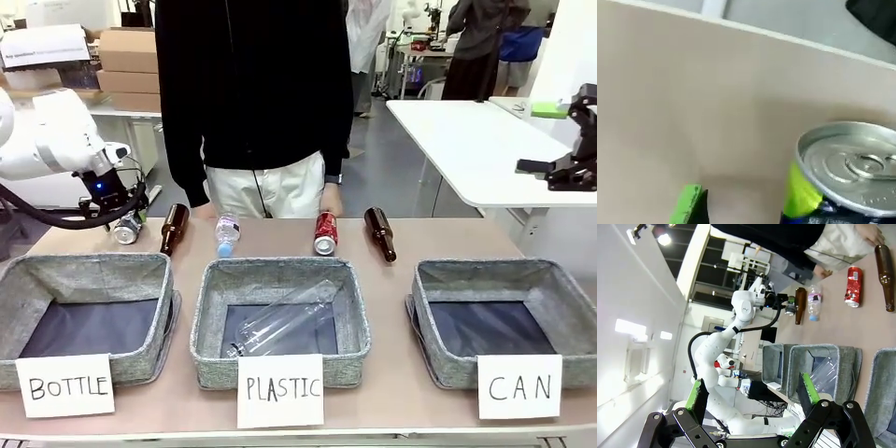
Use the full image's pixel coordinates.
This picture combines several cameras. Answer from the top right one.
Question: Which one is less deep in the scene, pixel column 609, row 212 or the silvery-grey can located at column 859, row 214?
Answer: Pretty sure it's the silvery-grey can located at column 859, row 214.

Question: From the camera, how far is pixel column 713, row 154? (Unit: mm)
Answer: 150 millimeters or so.

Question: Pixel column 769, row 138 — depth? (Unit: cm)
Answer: 14.7 centimeters or so.

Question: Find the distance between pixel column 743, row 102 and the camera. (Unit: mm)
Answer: I'd estimate 142 millimeters.

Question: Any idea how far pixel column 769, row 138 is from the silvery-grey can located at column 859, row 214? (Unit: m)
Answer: Close to 0.055 meters.

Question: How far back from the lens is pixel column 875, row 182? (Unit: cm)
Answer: 10.8 centimeters.

